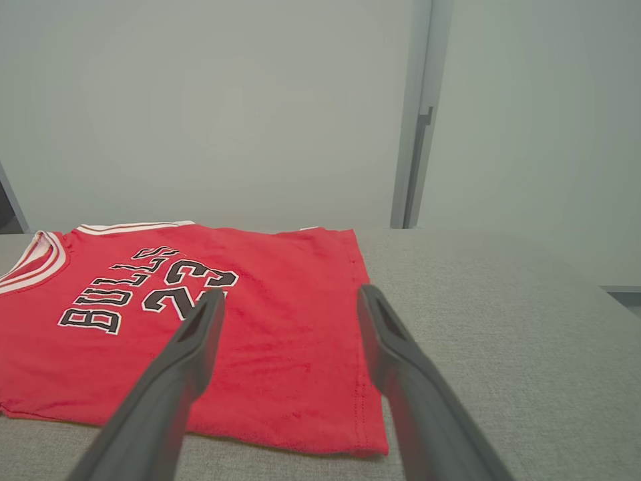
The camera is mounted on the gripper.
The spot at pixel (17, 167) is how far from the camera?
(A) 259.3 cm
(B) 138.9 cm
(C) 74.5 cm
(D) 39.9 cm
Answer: (C)
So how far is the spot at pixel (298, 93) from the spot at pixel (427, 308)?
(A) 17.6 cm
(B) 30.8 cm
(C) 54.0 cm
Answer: (C)
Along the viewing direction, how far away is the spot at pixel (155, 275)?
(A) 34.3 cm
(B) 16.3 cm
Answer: (A)
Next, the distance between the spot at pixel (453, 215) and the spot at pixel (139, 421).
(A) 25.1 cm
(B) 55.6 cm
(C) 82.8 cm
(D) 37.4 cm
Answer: (C)
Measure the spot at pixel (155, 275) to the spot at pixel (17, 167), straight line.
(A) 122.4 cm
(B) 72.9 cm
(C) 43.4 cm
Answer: (B)
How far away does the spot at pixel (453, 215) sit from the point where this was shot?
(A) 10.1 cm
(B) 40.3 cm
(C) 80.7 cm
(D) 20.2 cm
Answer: (C)
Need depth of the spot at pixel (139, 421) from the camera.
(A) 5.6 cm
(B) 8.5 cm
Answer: (A)
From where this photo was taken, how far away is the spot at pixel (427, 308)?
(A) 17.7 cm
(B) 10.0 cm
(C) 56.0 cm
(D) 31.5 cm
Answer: (D)
